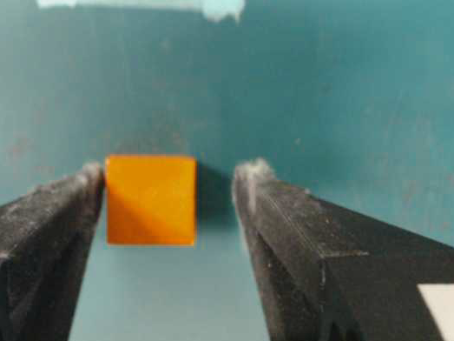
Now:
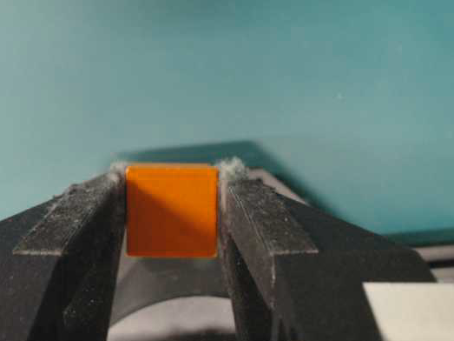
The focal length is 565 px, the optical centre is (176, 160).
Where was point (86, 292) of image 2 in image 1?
on the gripper
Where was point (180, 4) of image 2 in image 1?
out of view
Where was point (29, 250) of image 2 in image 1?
on the gripper
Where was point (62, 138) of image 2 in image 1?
out of view
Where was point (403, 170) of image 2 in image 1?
out of view
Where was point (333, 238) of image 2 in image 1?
on the gripper
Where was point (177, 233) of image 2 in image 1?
moved
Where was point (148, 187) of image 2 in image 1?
moved
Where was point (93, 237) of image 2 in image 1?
on the gripper
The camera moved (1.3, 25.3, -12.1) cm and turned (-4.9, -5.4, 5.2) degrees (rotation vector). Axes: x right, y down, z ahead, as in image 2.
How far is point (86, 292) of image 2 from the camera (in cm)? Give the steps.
Same point in image 1: it moves with the camera, so can't triangulate
Depth by eye: about 12.3 cm
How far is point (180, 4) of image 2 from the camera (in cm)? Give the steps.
Same point in image 1: out of view, so can't triangulate
Depth by eye: about 28.1 cm
